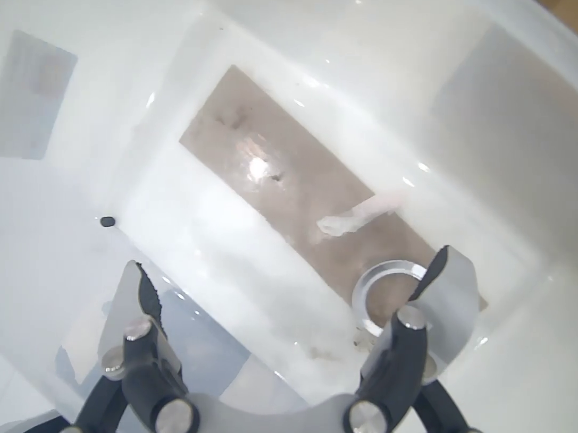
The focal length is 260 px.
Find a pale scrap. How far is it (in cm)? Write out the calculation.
Location: (357, 218)
Edge pixels: (322, 232), (403, 196)
Size in pixels = sqrt((403 - 322)^2 + (232 - 196)^2) = 89 px
Actual size ≈ 5.1 cm
Depth = focal length * actual size / size in pixels = 260 * 5.1 / 89 = 14.9 cm
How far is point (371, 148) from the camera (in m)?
0.146
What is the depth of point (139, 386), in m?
0.067
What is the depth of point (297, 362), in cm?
18.1
